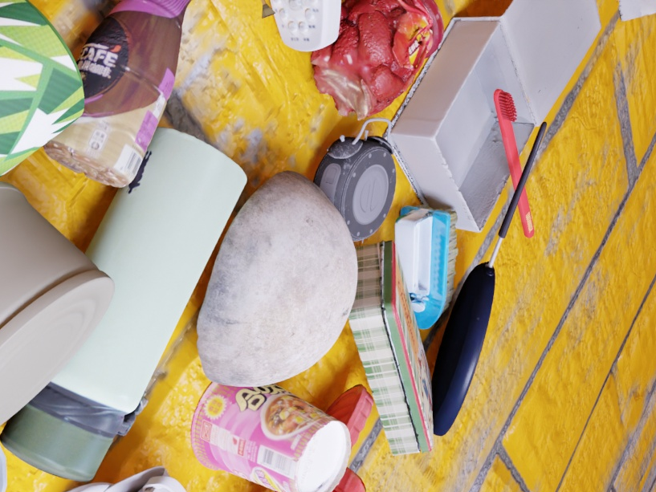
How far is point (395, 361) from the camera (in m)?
0.709
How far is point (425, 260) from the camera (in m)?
0.756
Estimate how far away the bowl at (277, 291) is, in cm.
57.7
